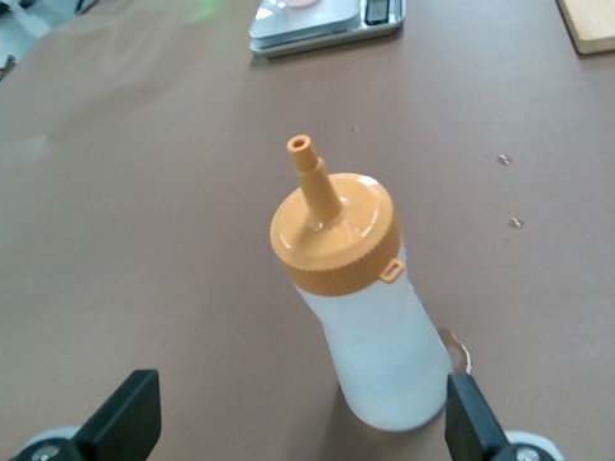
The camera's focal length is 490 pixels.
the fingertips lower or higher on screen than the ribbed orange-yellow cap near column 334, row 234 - lower
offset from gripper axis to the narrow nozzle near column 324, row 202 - 0.005 meters to the right; 0.058 meters up
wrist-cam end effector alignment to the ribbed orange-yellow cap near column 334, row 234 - 0.009 meters to the right; 0.045 meters up
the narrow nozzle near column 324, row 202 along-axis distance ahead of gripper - 0.031 meters
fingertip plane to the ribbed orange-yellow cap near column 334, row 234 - 0.032 meters
